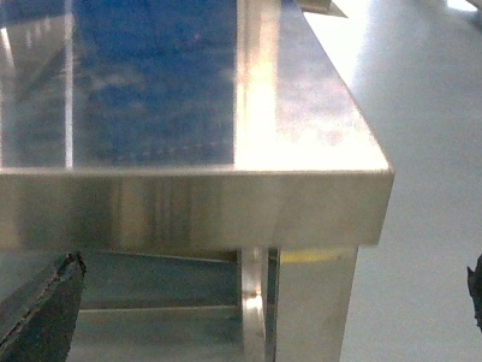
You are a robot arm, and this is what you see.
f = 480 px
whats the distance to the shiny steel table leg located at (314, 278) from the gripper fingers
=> 5.8 in
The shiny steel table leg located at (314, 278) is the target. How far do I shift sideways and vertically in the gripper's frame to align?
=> right 1.2 in and down 4.0 in
